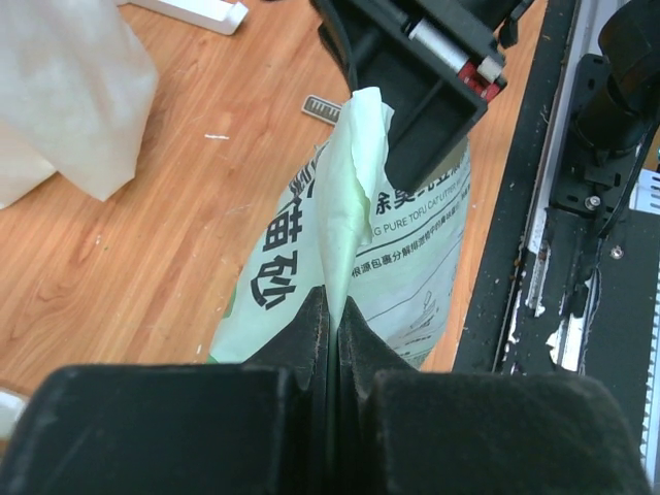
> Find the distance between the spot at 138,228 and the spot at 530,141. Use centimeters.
about 42.1 centimeters
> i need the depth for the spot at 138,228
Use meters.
about 0.392 meters
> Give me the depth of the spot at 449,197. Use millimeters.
about 199 millimeters
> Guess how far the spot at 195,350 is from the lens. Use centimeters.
about 35.1 centimeters
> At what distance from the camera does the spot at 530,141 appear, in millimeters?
about 439 millimeters
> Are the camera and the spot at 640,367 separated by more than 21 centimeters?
yes
